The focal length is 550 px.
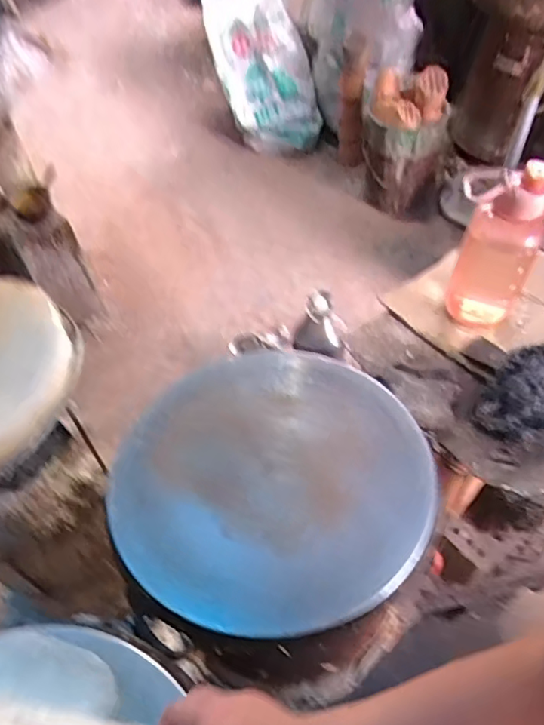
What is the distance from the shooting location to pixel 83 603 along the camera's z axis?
1034 millimetres

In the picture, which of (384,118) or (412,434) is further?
(384,118)

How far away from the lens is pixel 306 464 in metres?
0.632

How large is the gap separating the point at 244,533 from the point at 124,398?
1385 millimetres

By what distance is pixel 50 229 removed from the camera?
6.519 feet

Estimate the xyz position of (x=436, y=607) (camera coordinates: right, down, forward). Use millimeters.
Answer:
(367, 547, 1123)

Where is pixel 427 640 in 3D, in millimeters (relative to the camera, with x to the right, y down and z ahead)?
(393, 701, 1252)

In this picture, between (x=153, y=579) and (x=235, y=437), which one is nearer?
(x=153, y=579)

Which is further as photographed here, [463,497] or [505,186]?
[463,497]

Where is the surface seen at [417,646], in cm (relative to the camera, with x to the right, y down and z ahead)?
(36.7, 71.2, 124.5)

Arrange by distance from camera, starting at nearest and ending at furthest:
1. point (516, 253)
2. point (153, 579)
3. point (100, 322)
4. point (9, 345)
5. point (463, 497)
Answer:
point (153, 579)
point (9, 345)
point (516, 253)
point (463, 497)
point (100, 322)

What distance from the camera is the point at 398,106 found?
239.8 cm

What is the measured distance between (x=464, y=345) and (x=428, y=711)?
65.4 cm

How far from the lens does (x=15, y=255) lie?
2.014 m

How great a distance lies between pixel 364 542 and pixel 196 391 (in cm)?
29.4

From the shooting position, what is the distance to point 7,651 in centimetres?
48.3

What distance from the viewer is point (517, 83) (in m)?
2.310

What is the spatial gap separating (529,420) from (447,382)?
0.130 m

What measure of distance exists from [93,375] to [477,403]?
144.5cm

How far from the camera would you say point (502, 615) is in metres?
1.267

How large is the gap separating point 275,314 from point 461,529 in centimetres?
120.4

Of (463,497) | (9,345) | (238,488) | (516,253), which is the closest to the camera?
(238,488)

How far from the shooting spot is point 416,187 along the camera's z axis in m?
2.577
